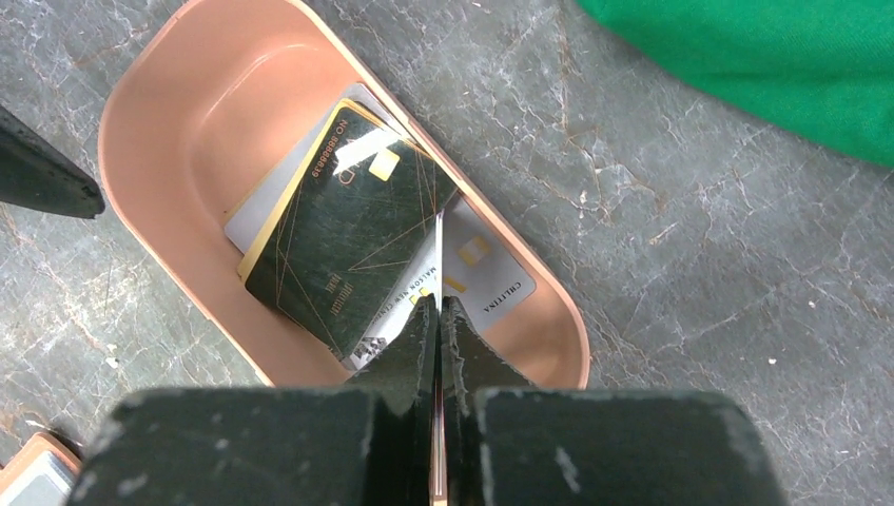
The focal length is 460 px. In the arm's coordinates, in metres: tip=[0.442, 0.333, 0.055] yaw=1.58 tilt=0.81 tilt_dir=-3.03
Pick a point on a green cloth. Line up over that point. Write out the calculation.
Green cloth: at (793, 57)
Spot straight below the gripper: (451, 287)
Offset right in the picture ≈ 0.105 m
Offset up in the picture ≈ 0.075 m
Picture right, in the arm's axes = (cos(yaw), sin(yaw)) = (cos(1.58), sin(1.58)) = (-0.009, 1.000)
Picture up, in the arm's axes = (-sin(yaw), cos(yaw)) = (-1.000, -0.009)
Move = offset right · picture right + offset up · picture up = 0.105 · (-0.009, 1.000) + 0.075 · (-1.000, -0.009) = (-0.076, 0.104) m
New position = tip + move = (0.442, 0.333) + (-0.076, 0.104) = (0.366, 0.437) m
Distance to move = √((-0.076)² + 0.104²) = 0.129 m
Lined up already (within 0.02 m)? 0.129 ≥ 0.02, so no
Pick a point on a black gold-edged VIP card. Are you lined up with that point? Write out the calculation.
Black gold-edged VIP card: at (349, 224)
Spot straight below the gripper: (451, 287)
Offset right in the picture ≈ -0.038 m
Offset up in the picture ≈ 0.026 m
Picture right, in the arm's axes = (cos(yaw), sin(yaw)) = (cos(1.58), sin(1.58)) = (-0.009, 1.000)
Picture up, in the arm's axes = (-sin(yaw), cos(yaw)) = (-1.000, -0.009)
Move = offset right · picture right + offset up · picture up = -0.038 · (-0.009, 1.000) + 0.026 · (-1.000, -0.009) = (-0.026, -0.038) m
New position = tip + move = (0.442, 0.333) + (-0.026, -0.038) = (0.416, 0.295) m
Distance to move = √((-0.026)² + (-0.038)²) = 0.046 m
Lined up (within 0.02 m)? 0.046 ≥ 0.02, so no
